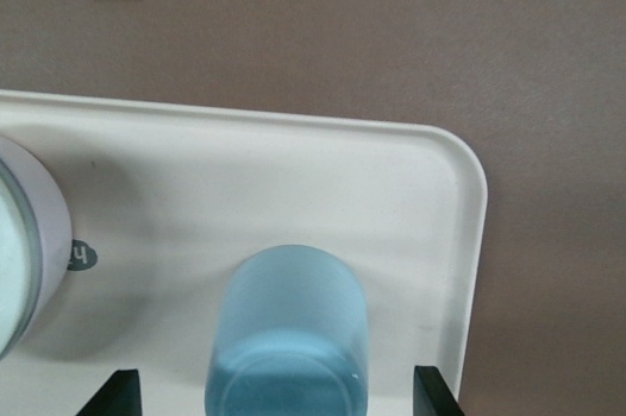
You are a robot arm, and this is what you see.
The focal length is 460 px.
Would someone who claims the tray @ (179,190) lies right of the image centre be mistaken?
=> yes
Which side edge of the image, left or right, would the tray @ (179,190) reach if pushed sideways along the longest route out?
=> right
